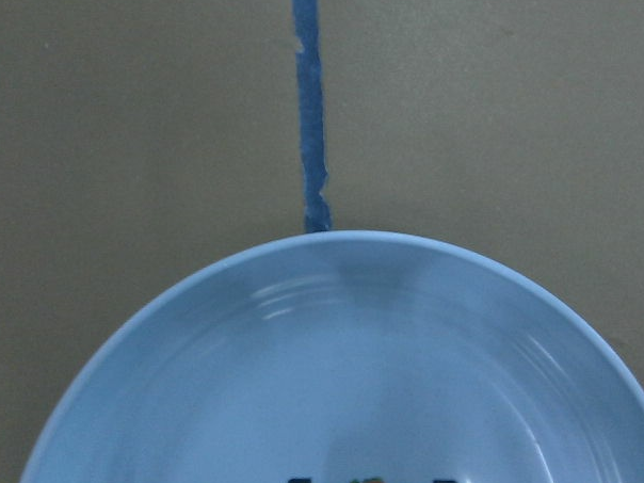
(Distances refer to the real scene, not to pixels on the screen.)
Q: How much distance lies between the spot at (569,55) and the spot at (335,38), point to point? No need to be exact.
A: The straight-line distance between the spot at (569,55) and the spot at (335,38) is 98 mm.
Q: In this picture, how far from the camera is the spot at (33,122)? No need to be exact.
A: Seen from the camera, the spot at (33,122) lies at a depth of 191 mm.
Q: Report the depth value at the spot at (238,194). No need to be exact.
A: The estimated depth of the spot at (238,194) from the camera is 191 mm.
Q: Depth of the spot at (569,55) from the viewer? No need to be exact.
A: Judging by eye, the spot at (569,55) is 203 mm from the camera.
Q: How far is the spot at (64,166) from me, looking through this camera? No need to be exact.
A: Looking through the camera, the spot at (64,166) is about 190 mm away.
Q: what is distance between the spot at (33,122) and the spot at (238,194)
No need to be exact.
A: A string stretched from the spot at (33,122) to the spot at (238,194) would measure 84 mm.
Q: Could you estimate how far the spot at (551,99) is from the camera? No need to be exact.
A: Judging by eye, the spot at (551,99) is 200 mm from the camera.
